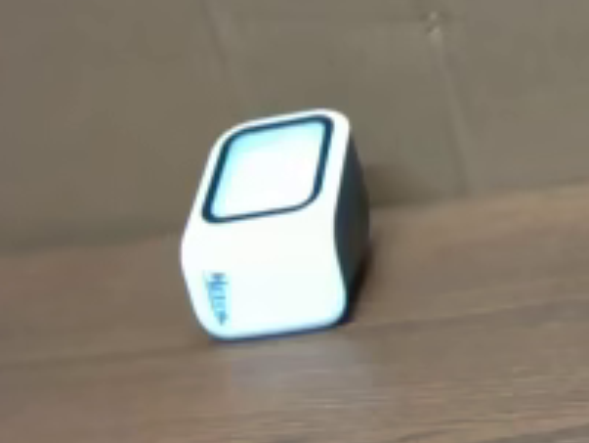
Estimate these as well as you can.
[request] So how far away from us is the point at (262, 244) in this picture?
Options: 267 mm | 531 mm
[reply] 531 mm
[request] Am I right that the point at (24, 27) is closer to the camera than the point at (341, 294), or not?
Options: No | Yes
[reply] No
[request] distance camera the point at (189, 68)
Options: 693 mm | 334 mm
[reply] 693 mm
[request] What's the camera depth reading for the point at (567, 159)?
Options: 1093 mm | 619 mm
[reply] 619 mm
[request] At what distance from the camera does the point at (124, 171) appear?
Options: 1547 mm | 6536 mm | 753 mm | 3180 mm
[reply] 753 mm
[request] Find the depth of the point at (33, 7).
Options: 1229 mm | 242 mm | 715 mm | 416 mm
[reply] 715 mm
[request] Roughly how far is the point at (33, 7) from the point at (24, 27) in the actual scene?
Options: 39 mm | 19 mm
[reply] 19 mm
